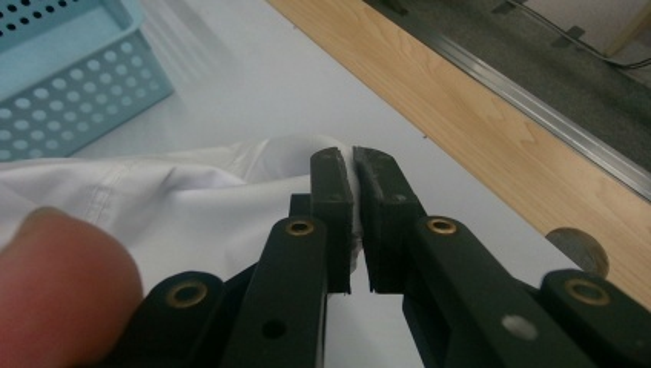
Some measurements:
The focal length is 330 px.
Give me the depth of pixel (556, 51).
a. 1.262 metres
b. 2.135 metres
a
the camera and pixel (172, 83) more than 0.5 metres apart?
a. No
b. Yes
a
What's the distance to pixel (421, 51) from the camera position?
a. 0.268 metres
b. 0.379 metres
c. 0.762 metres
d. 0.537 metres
b
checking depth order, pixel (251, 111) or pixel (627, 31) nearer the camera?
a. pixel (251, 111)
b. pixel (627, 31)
a
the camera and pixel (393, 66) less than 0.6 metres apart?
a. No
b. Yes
b
